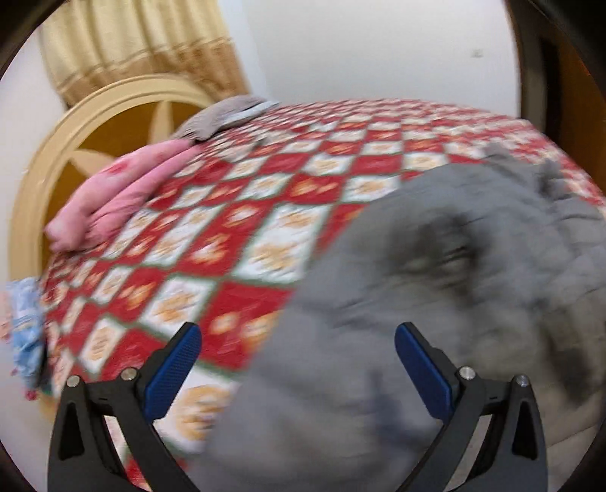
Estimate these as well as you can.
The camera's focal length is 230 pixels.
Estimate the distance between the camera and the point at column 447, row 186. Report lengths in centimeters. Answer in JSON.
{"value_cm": 23.9}
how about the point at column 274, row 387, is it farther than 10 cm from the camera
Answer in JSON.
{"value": true}
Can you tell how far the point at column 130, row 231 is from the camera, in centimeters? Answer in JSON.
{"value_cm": 43.3}
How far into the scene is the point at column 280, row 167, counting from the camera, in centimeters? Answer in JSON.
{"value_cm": 45.3}
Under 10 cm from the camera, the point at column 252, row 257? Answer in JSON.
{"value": false}
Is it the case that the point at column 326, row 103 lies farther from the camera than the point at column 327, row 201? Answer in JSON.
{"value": true}
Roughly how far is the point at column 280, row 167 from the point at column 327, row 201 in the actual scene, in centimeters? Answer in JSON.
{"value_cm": 17.5}
